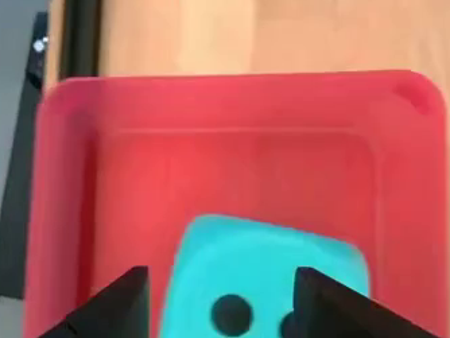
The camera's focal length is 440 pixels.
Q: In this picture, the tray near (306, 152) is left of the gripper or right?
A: right
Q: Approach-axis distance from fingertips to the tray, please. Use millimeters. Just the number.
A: 153
